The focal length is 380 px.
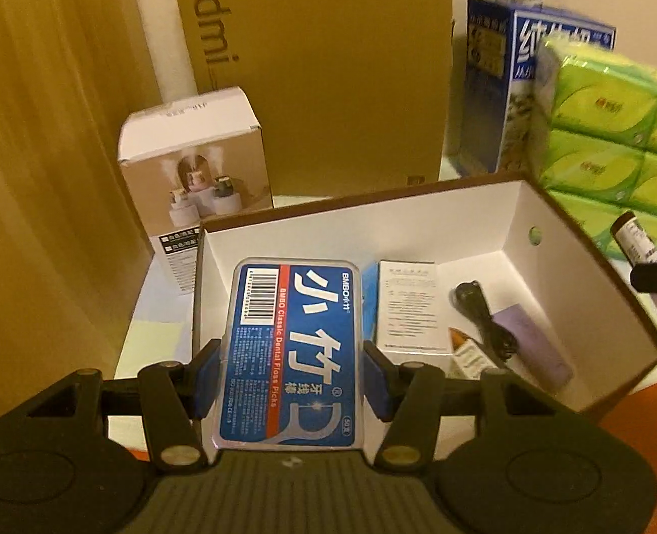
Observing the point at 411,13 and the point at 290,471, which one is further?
the point at 411,13

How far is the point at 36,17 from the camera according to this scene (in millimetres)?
193

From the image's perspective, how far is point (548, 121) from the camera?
0.336 m

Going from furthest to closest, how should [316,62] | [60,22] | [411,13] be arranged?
1. [316,62]
2. [411,13]
3. [60,22]

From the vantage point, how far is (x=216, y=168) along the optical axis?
31.8 centimetres

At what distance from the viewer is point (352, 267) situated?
6.07 inches

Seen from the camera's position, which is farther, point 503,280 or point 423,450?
point 503,280

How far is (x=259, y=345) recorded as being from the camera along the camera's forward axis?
0.133 metres

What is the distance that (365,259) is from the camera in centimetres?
39.0

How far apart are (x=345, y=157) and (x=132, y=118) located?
0.266 metres

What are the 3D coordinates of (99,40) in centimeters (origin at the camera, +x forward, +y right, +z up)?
(30.2, -24.7, 25.1)

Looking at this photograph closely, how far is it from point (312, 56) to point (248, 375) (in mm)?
374

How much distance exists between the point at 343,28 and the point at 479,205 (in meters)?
0.241

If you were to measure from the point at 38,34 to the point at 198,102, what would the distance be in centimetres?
18.4

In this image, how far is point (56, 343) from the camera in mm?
249

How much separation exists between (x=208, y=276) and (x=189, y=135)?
0.415 ft

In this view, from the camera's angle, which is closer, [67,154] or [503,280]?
[67,154]

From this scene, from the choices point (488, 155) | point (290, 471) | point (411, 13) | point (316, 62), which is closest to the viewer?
point (290, 471)

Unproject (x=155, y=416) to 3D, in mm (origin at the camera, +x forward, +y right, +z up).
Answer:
(71, -37, -33)

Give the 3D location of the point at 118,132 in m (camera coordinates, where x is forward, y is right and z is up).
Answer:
(0.364, -0.239, 0.155)

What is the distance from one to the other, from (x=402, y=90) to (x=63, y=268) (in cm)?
40.1

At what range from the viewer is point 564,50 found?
282 millimetres

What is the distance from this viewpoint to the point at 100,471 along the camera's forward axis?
0.049 m
